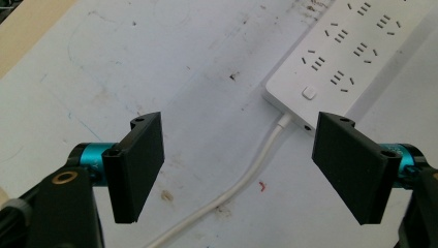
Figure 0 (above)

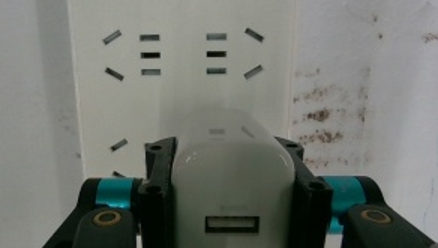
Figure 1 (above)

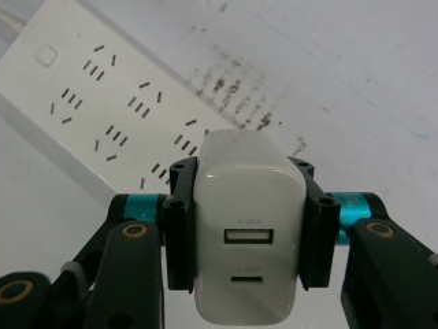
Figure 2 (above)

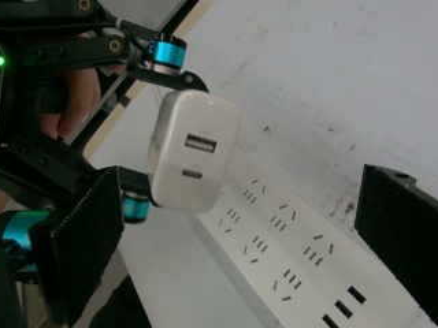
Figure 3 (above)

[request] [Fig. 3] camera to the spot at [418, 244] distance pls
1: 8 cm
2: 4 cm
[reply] 1
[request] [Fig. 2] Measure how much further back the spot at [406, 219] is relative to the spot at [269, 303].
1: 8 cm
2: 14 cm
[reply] 2
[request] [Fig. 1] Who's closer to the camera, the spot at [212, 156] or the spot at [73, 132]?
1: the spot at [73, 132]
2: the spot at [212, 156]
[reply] 2
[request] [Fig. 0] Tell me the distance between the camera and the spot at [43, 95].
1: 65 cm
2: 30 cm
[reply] 2
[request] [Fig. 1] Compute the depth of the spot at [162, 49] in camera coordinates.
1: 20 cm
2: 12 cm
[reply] 2
